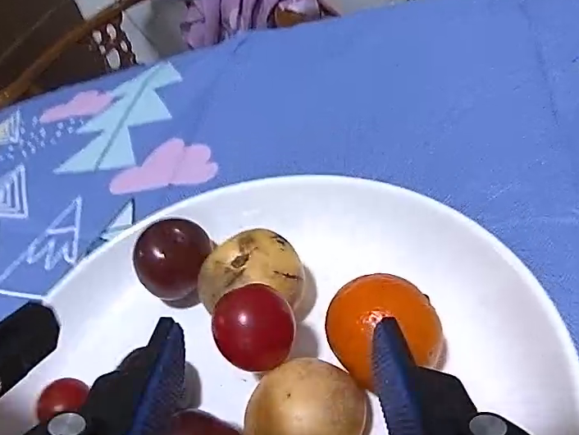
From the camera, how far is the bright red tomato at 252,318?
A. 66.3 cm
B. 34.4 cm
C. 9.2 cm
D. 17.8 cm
D
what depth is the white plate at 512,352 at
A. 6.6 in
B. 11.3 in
A
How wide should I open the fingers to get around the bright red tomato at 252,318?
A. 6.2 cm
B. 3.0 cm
B
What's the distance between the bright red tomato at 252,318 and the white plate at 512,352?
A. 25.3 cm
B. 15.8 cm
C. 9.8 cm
C
